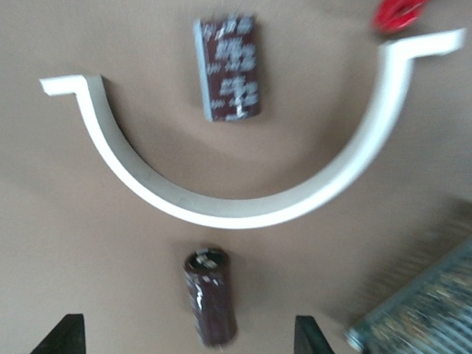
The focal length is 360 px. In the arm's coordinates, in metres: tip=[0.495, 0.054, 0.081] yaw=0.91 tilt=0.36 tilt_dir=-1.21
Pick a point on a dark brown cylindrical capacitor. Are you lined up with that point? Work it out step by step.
Dark brown cylindrical capacitor: at (207, 264)
Where the gripper would land: (217, 254)
Gap right in the picture ≈ -0.005 m
Gap up in the picture ≈ -0.005 m
Picture right, in the arm's axes = (cos(yaw), sin(yaw)) = (cos(0.91), sin(0.91)) = (0.614, 0.790)
Picture up, in the arm's axes = (-sin(yaw), cos(yaw)) = (-0.790, 0.614)
Move = gap right × picture right + gap up × picture up = -0.005 × (0.614, 0.790) + (-0.005) × (-0.790, 0.614) = (0.001, -0.007) m
Target = tip + move = (0.495, 0.054) + (0.001, -0.007) = (0.496, 0.047) m
Distance to move = √(0.001² + (-0.007)²) = 0.007 m
Lined up (within 0.02 m)? 0.007 < 0.02, so yes
